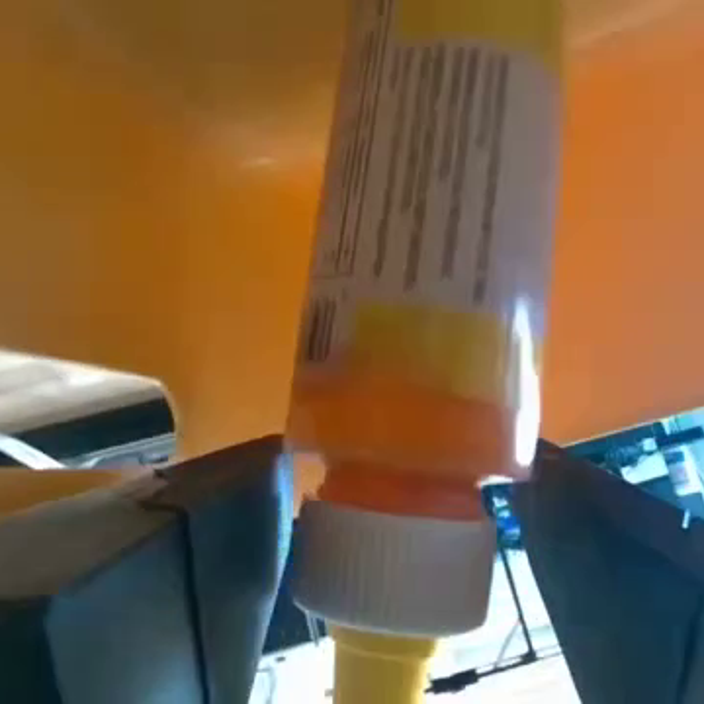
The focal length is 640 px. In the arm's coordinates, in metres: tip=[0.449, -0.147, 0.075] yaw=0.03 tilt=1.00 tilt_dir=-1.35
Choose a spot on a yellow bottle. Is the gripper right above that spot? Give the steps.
Yellow bottle: pixel (429, 294)
Spot straight below the gripper: (293, 87)
Gap right in the image ≈ 0.007 m
Gap up in the image ≈ 0.027 m, ignoring height (the point only appears below the landing spot because of the viewpoint)
Image right, in the arm's axes = (cos(yaw), sin(yaw)) = (cos(0.03), sin(0.03)) = (1.000, 0.030)
Image up, in the arm's axes = (-sin(yaw), cos(yaw)) = (-0.030, 1.000)
Move = gap right × image right + gap up × image up = 0.007 × (1.000, 0.030) + 0.027 × (-0.030, 1.000) = (0.006, 0.027) m
Goal = tip + move = (0.449, -0.147) + (0.006, 0.027) = (0.455, -0.120) m
Length of the move = √(0.006² + 0.027²) = 0.028 m
Lined up (within 0.02 m)? 0.028 ≥ 0.02, so no
